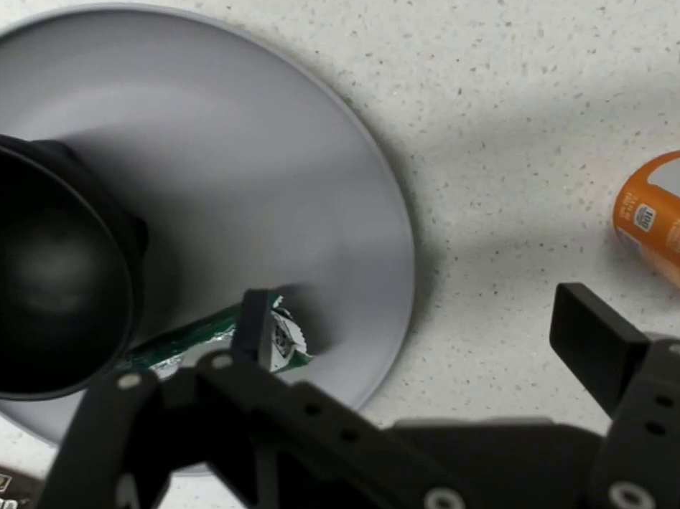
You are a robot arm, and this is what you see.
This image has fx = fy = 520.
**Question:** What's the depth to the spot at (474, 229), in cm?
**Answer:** Maybe 28.0 centimetres.

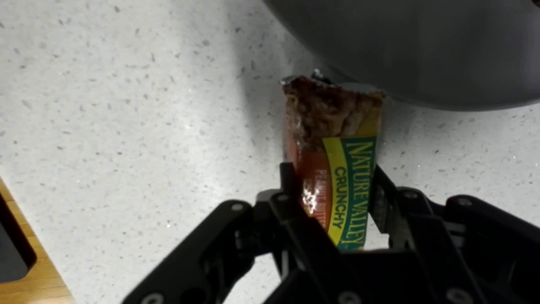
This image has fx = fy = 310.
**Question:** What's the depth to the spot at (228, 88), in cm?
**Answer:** Maybe 15.9 centimetres.

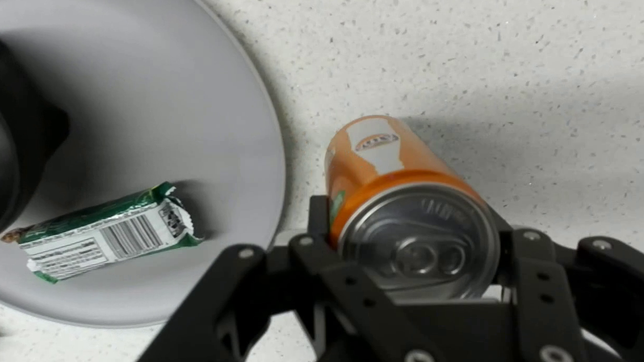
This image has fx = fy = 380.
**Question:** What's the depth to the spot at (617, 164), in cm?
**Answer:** Maybe 26.3 centimetres.

